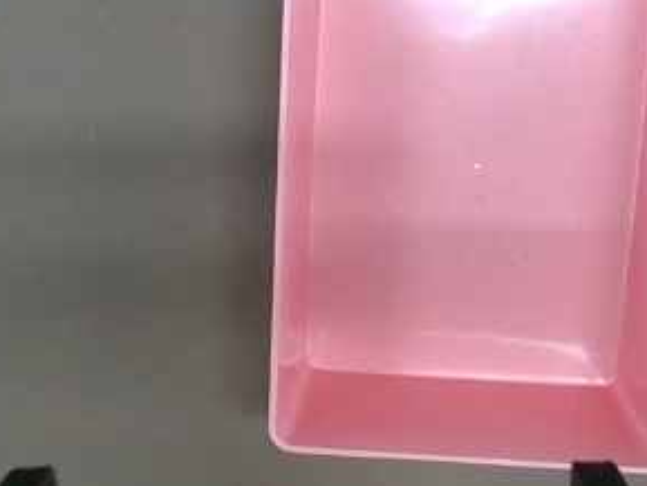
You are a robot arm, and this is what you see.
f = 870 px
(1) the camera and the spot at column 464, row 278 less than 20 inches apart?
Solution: no
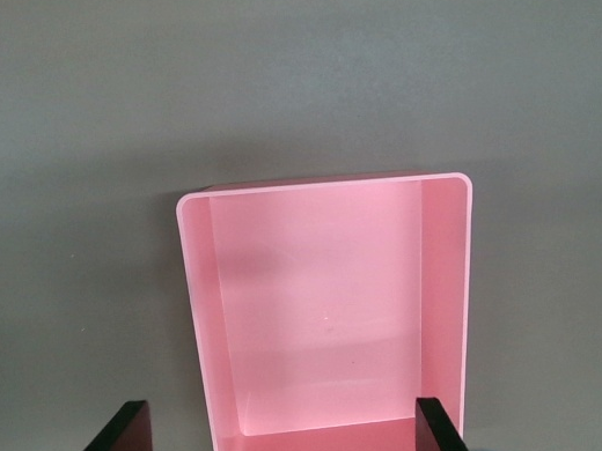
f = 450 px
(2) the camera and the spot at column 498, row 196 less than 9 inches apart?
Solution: no
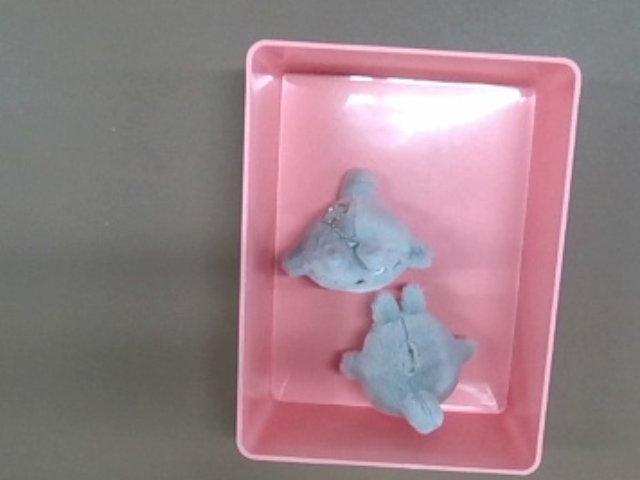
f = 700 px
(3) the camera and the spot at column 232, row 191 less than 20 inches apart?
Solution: no
